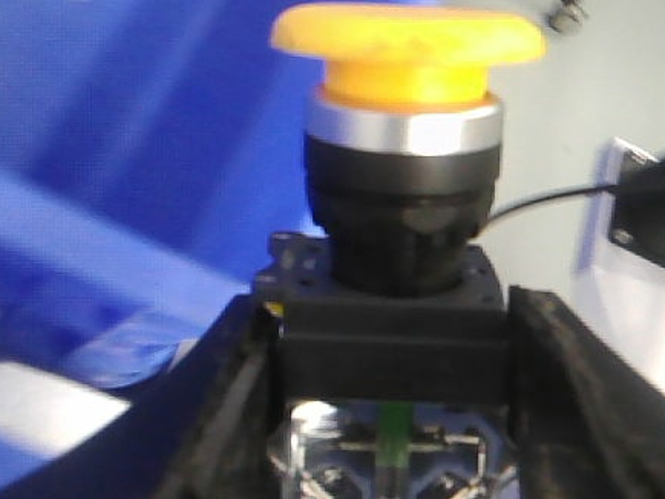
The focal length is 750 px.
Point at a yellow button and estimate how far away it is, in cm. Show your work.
Pixel: (393, 55)
Endpoints: (298, 54), (521, 61)
Span in the image = √((521 - 298)² + (61 - 54)²) = 223 px
True span ≈ 3.0 cm
Depth = focal length × true span / span in the image = 750 × 3.0 / 223 = 10.1 cm
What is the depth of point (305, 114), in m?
0.11
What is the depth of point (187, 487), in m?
0.07
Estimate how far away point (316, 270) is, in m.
0.12
